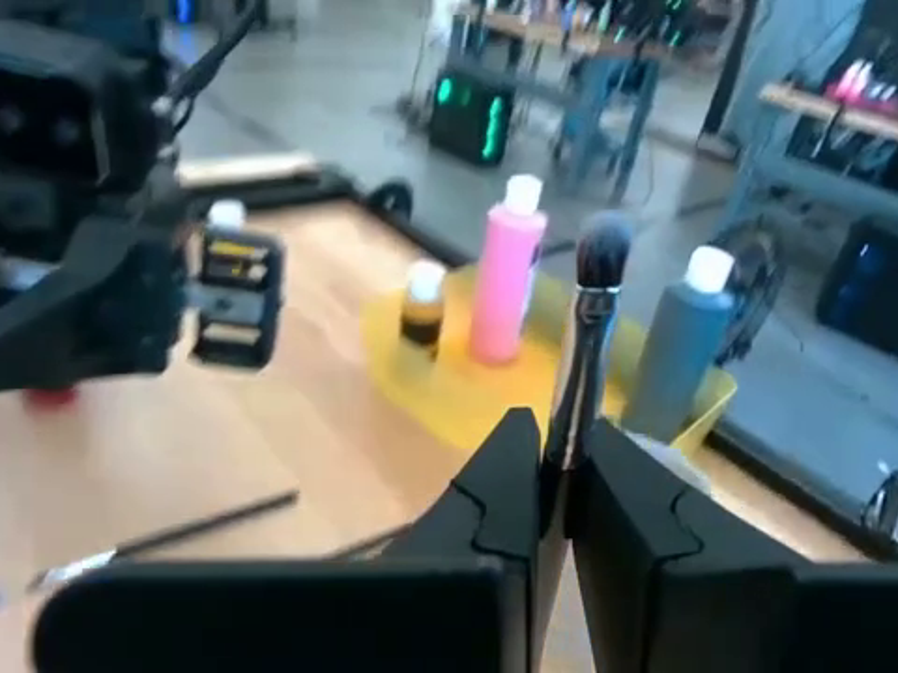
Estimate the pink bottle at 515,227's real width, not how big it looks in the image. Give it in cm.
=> Approximately 4.6 cm.
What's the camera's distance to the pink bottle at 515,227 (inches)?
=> About 19.3 in.
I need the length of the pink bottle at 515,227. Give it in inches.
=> That's around 6.7 in.
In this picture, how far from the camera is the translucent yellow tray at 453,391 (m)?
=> Maybe 0.427 m.
